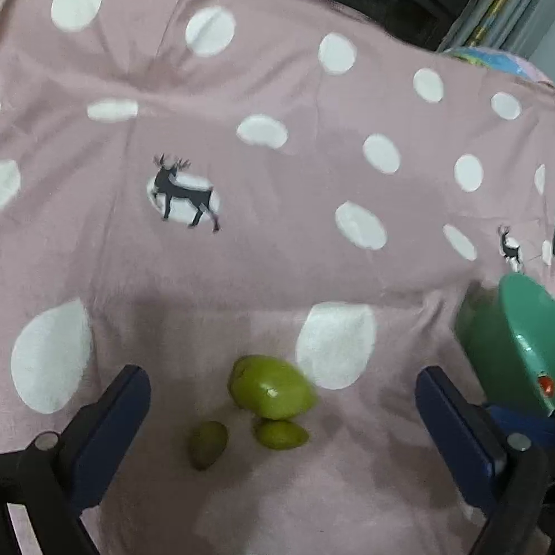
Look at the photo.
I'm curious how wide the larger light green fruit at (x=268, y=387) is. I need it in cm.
3.6 centimeters
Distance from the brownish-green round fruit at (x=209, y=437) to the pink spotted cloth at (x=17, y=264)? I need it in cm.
17.0 centimeters
